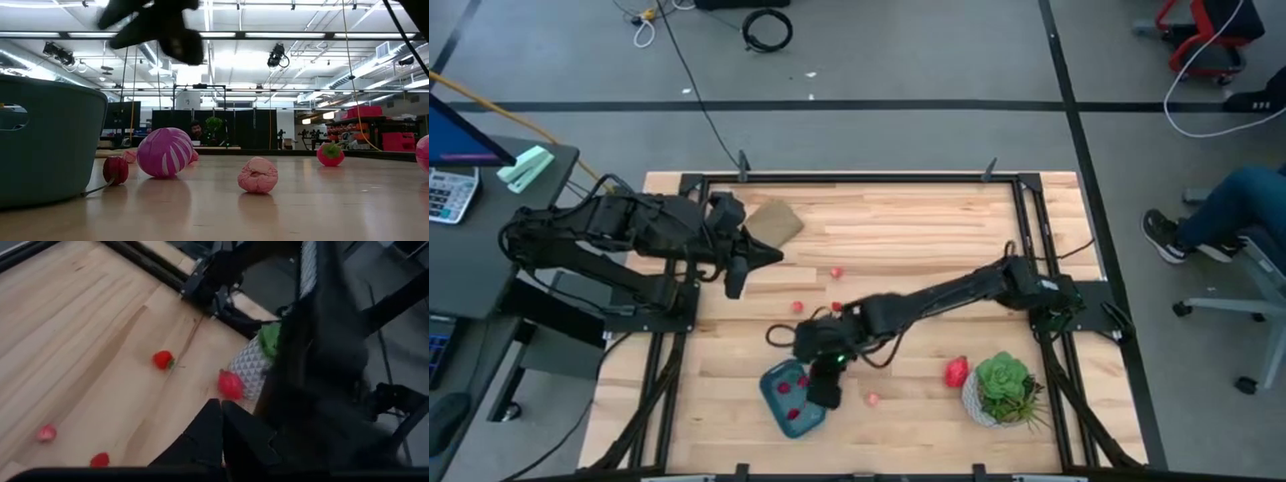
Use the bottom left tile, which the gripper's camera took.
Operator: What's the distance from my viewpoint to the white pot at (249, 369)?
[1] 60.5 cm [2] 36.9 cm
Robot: [1]
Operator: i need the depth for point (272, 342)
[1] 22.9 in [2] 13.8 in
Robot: [1]
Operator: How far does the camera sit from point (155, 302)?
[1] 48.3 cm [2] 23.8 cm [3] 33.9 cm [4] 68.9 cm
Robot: [4]
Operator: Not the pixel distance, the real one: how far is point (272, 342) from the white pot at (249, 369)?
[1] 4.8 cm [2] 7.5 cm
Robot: [2]
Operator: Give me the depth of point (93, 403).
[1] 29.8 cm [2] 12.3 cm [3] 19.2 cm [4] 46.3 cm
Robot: [4]
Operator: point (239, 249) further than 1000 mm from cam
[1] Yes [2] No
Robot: [2]
